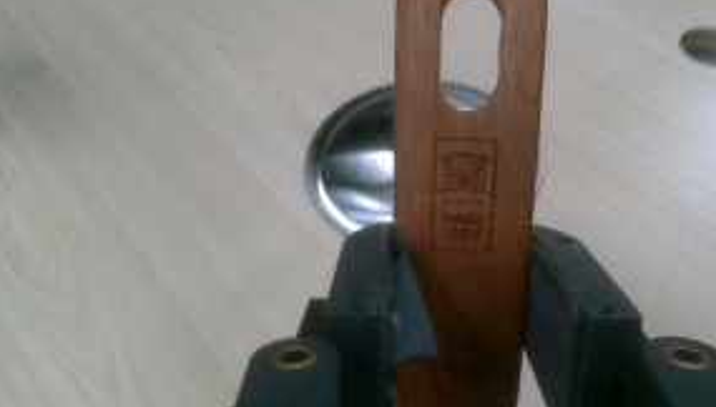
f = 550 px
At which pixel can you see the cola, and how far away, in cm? not in this picture
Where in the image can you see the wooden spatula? (x=468, y=182)
